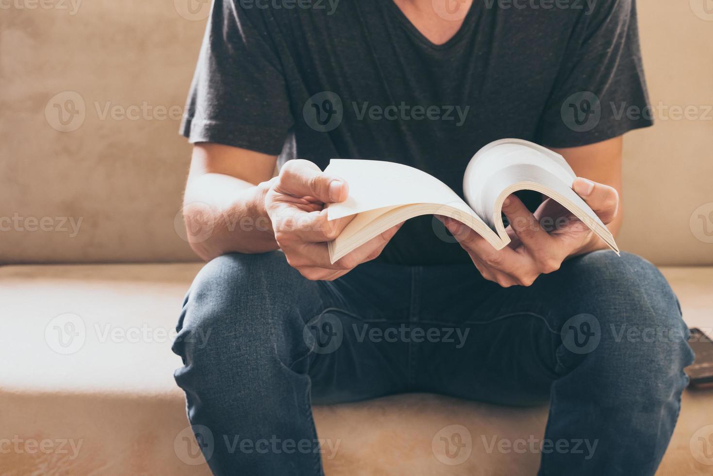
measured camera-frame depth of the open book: 0.925 m.
